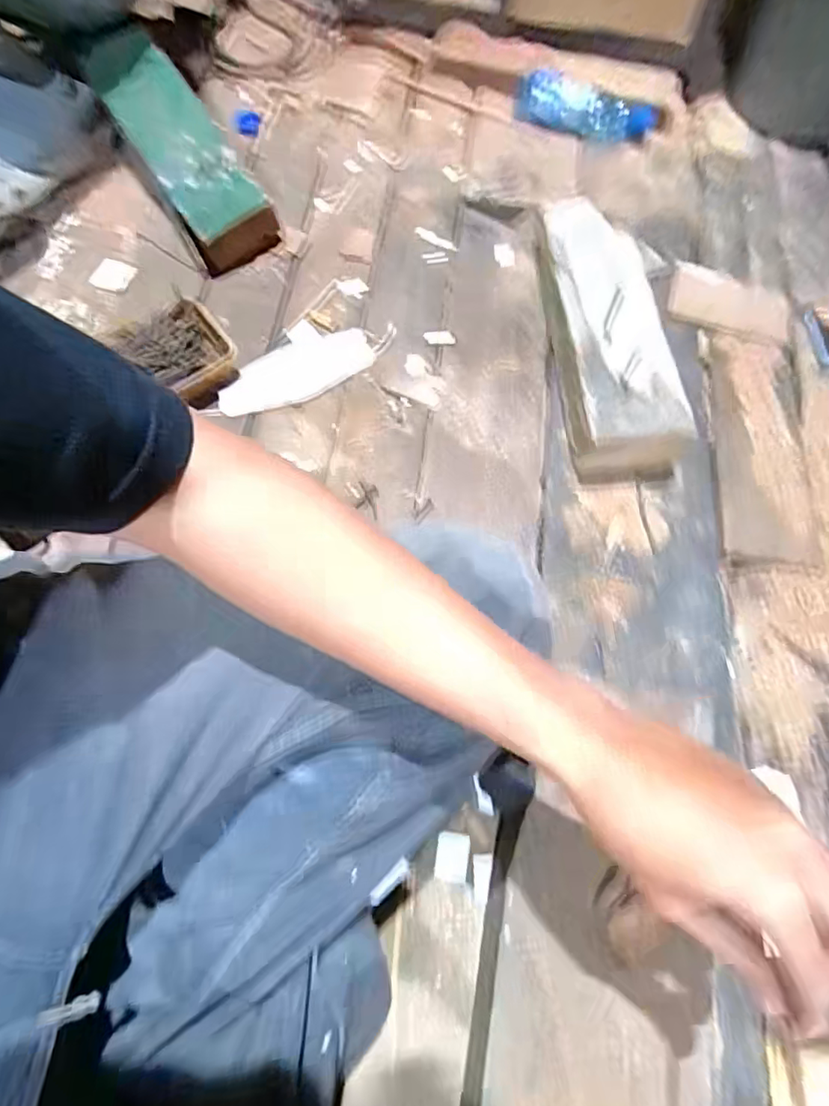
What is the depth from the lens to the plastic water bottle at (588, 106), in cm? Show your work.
Opposite edges: (518, 84), (657, 129)
Real size parallel to the image plane ≈ 22.8 cm
Size in the image = √((657 − 518)² + (129 − 84)²) = 146 px
Focal length ≈ 530 px
Distance from the camera = focal length × real size ÷ size in the image = 530 × 22.8 ÷ 146 = 82.8 cm
